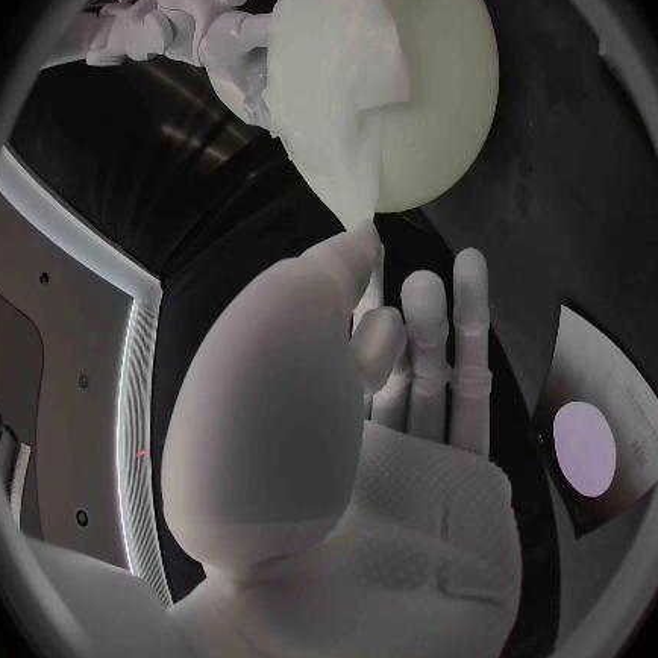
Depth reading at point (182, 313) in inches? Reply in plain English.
36.2 inches from the camera.
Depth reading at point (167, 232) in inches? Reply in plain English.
35.1 inches from the camera.
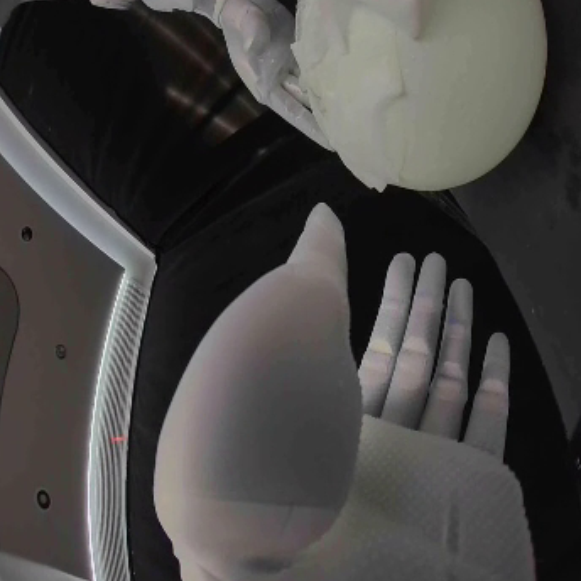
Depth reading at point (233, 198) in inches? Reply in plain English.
39.5 inches from the camera.
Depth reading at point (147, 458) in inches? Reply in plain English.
33.2 inches from the camera.
